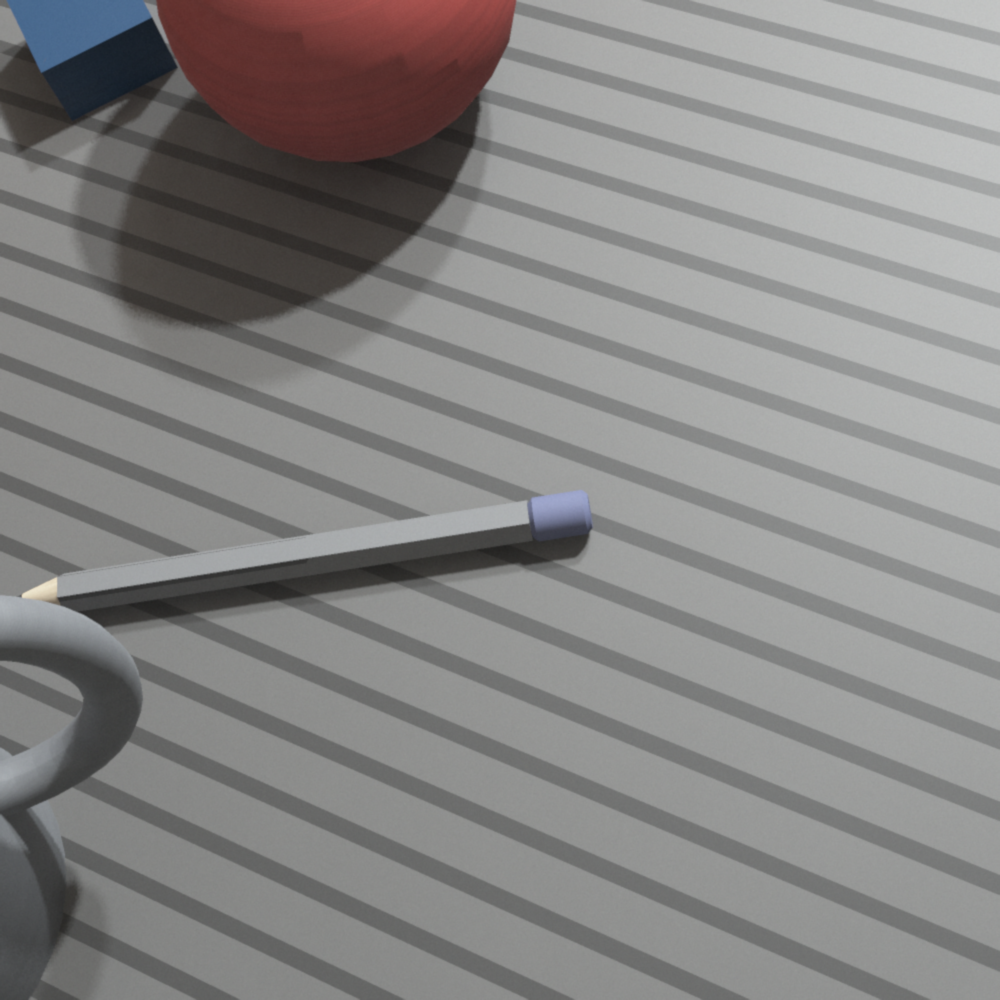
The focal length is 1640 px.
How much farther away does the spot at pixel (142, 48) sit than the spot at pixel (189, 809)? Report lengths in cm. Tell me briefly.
Approximately 6.2 centimeters.
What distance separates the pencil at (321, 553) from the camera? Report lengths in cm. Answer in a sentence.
It's about 32.4 centimeters away.
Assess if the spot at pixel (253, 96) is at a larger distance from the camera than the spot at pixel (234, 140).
No
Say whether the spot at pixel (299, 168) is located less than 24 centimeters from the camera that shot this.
No
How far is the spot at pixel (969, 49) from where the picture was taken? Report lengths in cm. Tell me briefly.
Roughly 35.7 centimeters.
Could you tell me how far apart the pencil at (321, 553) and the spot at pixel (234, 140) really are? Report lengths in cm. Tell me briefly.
Approximately 11.1 centimeters.
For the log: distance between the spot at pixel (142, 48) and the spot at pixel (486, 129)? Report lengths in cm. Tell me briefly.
Roughly 8.3 centimeters.
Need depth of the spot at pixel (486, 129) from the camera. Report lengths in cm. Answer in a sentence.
I'd say 36.8 centimeters.
